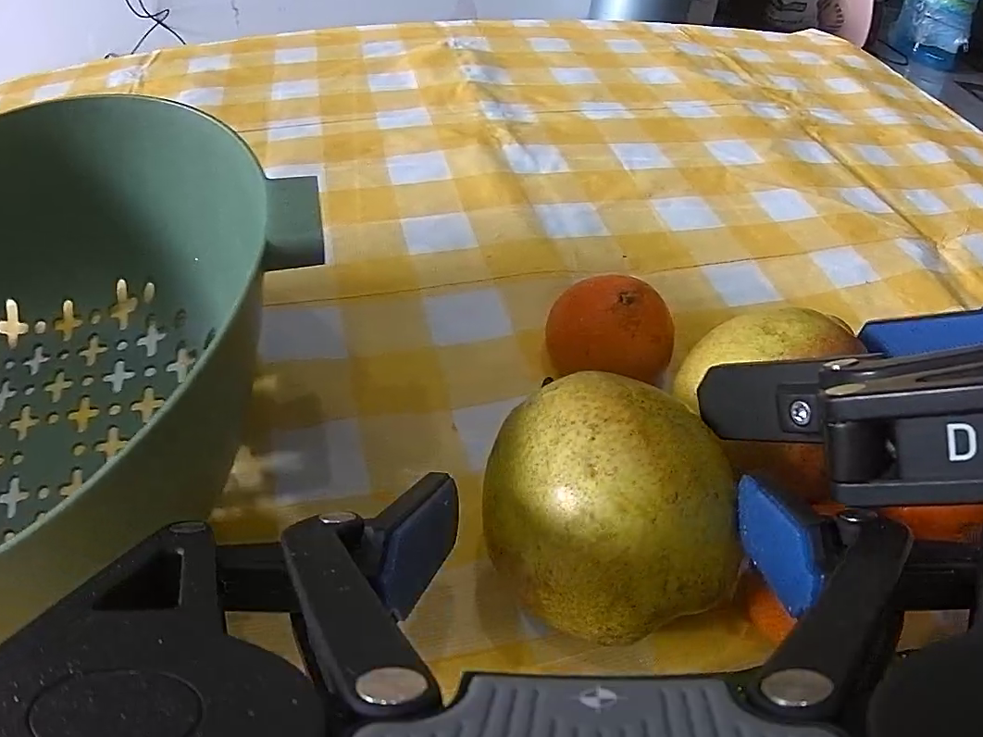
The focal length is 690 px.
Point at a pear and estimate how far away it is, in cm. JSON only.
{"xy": [611, 494], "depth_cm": 13.8}
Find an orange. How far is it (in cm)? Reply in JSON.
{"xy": [611, 323], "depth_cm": 22.8}
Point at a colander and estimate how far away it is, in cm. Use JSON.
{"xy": [55, 268], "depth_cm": 21.2}
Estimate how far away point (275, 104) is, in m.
0.369
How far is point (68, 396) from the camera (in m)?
0.195
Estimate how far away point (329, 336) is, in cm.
24.3
